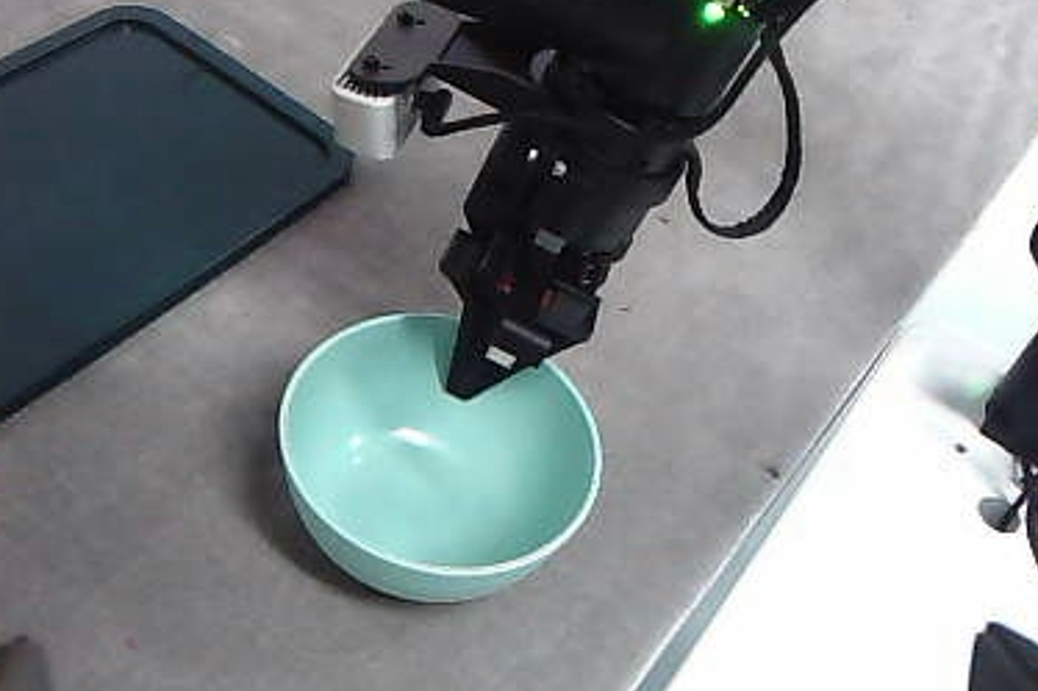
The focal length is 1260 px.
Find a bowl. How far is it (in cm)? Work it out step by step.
Pixel: (428, 492)
Opposite edges: (287, 393), (573, 529)
Apparent size = √((573 - 287)² + (529 - 393)²) = 317 px
Real size ≈ 12.2 cm
Distance = focal length · real size / apparent size = 1260 · 12.2 / 317 = 48.5 cm
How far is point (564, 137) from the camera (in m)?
0.43
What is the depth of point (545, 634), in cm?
48.4
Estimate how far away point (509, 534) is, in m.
0.50
